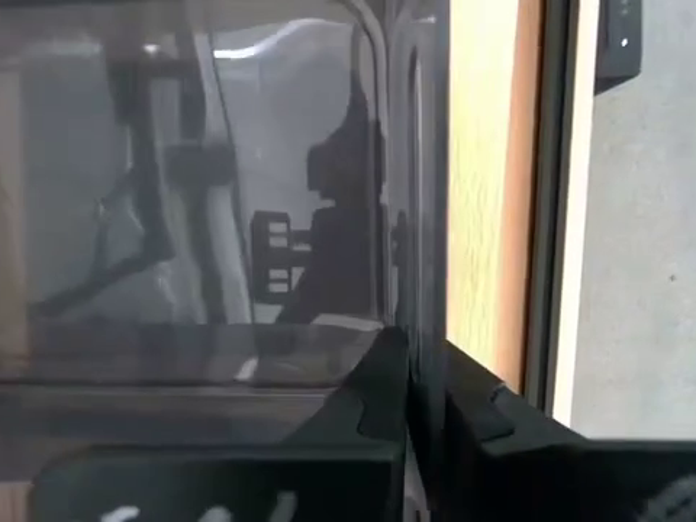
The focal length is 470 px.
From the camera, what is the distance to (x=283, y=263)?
18.6cm

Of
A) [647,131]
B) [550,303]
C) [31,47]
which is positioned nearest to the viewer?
[31,47]

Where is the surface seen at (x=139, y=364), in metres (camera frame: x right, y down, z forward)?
(-0.081, 0.040, 0.186)

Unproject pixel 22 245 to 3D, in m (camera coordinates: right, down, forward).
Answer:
(-0.126, -0.006, 0.186)

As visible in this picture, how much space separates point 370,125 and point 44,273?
0.456 ft

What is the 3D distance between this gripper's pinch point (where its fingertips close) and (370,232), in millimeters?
77

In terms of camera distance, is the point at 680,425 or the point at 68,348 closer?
the point at 68,348

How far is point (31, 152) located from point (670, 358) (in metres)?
1.28

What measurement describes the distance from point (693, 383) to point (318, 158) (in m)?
1.27

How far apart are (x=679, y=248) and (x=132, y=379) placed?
3.984 ft

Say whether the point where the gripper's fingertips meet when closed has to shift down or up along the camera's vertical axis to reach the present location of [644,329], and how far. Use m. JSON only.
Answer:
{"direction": "down", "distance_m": 0.142}

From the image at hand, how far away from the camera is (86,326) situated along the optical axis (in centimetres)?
18.8

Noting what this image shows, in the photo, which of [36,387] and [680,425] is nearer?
[36,387]

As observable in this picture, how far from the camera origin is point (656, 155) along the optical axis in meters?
1.03

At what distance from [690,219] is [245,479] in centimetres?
129.3

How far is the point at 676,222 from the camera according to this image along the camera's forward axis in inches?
41.19

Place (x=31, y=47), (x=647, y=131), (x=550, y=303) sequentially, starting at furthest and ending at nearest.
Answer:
(x=647, y=131) → (x=550, y=303) → (x=31, y=47)

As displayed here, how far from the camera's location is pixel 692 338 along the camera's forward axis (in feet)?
3.50

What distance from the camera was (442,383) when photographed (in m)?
0.08

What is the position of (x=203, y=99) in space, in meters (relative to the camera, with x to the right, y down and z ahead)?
(-0.054, -0.061, 0.180)

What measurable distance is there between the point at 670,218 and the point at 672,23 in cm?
43.0

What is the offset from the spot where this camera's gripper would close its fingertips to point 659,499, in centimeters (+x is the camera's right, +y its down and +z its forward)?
(0.9, -0.1, -7.4)

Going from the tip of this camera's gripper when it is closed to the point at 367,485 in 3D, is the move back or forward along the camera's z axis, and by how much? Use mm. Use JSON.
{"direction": "back", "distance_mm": 74}

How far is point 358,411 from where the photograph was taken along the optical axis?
0.07 metres

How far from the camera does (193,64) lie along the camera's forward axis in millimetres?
179

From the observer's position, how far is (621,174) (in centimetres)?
103.7

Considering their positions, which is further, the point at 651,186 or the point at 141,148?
the point at 651,186
